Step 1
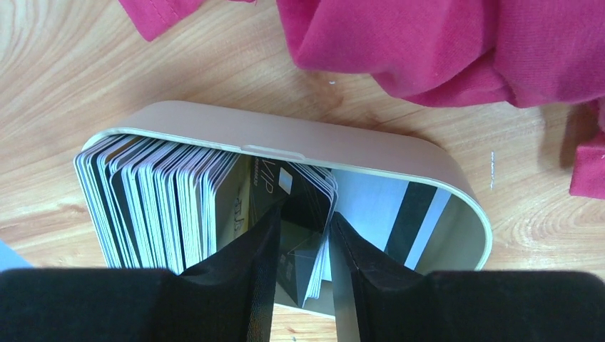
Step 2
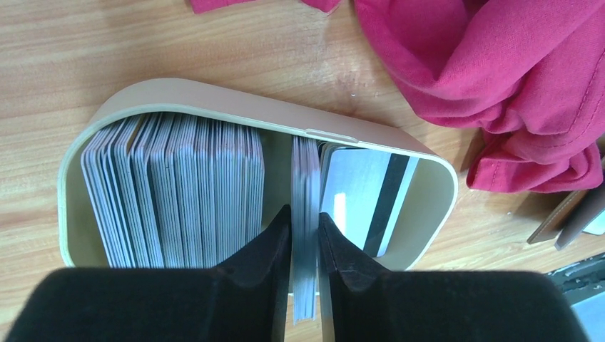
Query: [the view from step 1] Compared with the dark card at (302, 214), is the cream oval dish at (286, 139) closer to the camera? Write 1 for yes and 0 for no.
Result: 1
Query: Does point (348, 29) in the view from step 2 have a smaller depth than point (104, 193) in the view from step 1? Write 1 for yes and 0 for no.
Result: 0
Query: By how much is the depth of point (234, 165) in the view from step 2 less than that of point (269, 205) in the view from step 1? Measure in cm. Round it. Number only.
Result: 6
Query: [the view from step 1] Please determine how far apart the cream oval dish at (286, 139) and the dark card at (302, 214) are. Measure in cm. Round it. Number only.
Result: 4
